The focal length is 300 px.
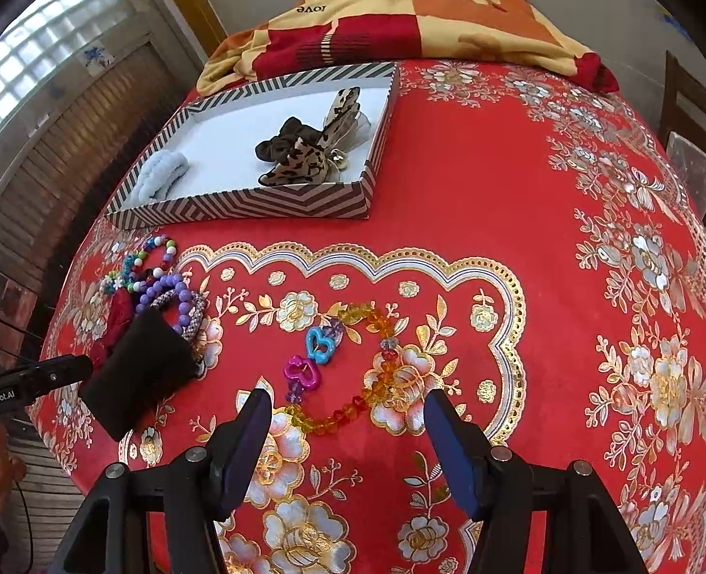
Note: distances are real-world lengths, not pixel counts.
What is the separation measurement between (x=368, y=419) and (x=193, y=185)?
300mm

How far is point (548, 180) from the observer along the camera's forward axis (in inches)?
7.80

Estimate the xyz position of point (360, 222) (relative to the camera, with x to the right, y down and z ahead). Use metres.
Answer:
(0.006, -0.046, 0.208)

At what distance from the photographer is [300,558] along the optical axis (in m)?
0.113

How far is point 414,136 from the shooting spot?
9.72 inches

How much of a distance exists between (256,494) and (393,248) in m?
0.177

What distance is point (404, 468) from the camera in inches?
5.17

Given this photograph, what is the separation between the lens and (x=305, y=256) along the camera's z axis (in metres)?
0.204

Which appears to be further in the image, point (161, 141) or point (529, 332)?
point (161, 141)

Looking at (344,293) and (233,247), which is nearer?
(344,293)

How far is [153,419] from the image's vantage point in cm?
17.1

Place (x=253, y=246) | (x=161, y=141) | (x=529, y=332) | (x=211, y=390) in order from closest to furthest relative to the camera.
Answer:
(x=529, y=332) → (x=211, y=390) → (x=253, y=246) → (x=161, y=141)

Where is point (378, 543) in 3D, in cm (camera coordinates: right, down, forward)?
(1.5, 13.4, 11.3)

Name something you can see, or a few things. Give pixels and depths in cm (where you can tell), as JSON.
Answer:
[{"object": "red flowered tabletop", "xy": [508, 208], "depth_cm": 19.1}, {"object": "striped box", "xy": [254, 203], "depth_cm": 21.1}, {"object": "leopard-print bow", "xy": [311, 163], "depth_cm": 19.5}, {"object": "patterned blanket", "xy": [413, 20]}, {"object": "brown scrunchie", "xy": [282, 143], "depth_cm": 24.7}, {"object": "pale blue scrunchie", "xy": [157, 175], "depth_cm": 26.9}]

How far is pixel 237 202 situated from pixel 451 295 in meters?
0.168

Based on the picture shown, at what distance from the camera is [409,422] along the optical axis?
14.2cm

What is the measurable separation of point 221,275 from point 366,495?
0.184 meters

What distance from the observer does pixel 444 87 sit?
0.947 feet
